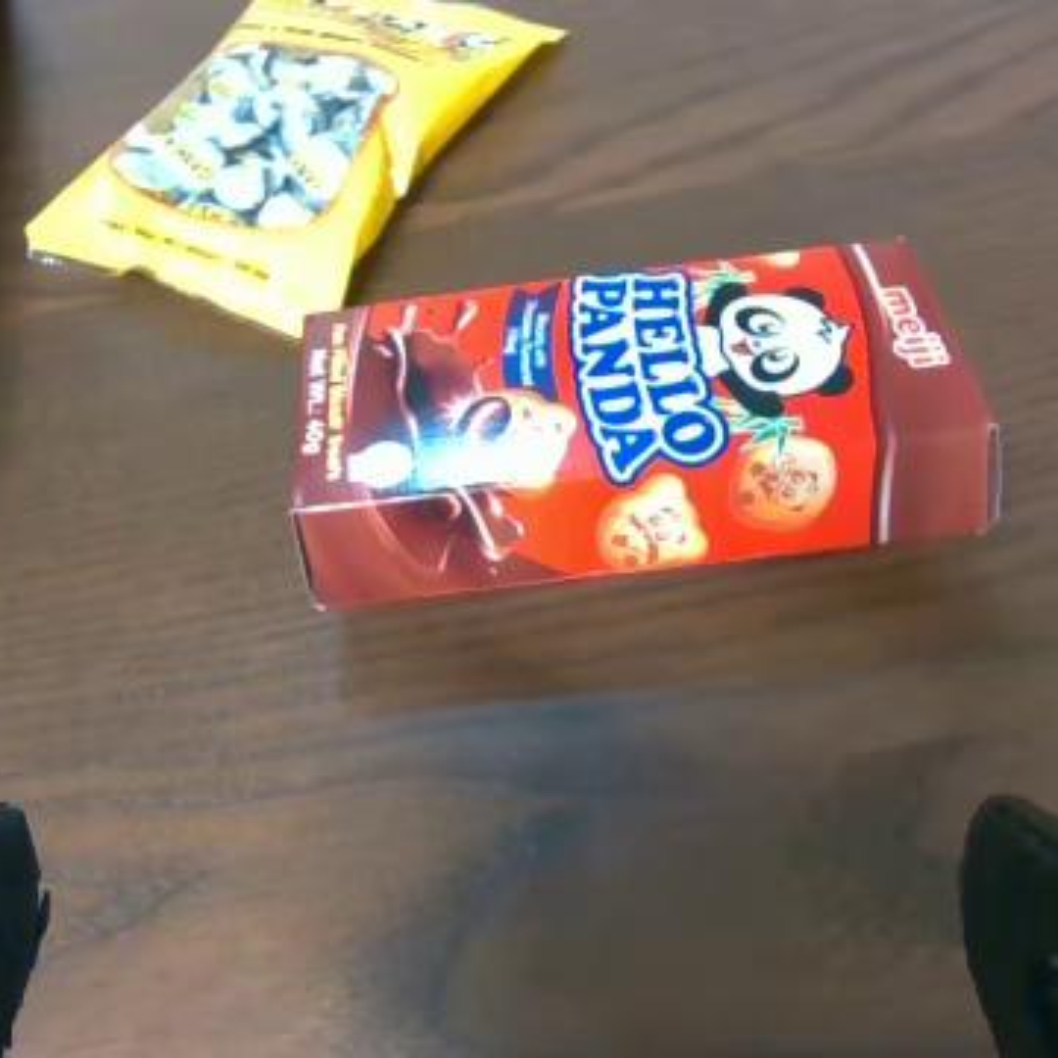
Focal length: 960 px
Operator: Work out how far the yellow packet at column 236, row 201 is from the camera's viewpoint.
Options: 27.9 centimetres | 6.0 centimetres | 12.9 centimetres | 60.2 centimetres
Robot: 27.9 centimetres
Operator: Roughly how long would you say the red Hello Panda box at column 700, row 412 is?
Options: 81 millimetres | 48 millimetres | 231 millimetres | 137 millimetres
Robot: 137 millimetres
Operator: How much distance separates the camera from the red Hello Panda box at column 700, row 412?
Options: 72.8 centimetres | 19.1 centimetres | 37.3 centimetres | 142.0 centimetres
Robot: 19.1 centimetres
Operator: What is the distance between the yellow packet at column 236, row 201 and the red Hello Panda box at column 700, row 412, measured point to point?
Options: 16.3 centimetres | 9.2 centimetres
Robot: 16.3 centimetres
